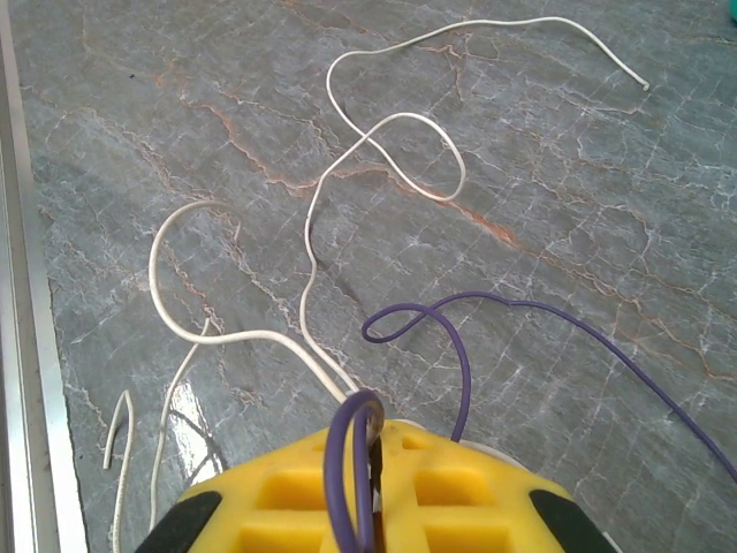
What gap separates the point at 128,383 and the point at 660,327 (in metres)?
0.205

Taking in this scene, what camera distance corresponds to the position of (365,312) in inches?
7.11

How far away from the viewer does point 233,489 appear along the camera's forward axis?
6.5 centimetres

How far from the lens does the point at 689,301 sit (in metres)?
0.163

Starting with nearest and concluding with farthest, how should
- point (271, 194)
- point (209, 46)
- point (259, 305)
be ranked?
1. point (259, 305)
2. point (271, 194)
3. point (209, 46)

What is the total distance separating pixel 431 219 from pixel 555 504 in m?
0.148

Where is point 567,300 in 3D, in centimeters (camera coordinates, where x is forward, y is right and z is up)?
(17.1, 7.4, -1.0)

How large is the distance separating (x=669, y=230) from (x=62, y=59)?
15.03 inches

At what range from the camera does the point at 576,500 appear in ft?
0.454

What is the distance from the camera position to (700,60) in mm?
221

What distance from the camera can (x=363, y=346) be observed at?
0.174 meters

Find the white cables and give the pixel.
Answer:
(380, 128)

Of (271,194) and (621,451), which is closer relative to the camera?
(621,451)

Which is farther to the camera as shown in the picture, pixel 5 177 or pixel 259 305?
pixel 5 177

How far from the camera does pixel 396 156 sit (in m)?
0.219

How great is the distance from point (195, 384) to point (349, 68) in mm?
189

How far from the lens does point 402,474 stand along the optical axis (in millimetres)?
69

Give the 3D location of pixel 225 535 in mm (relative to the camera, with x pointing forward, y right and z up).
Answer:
(55, -18, -32)
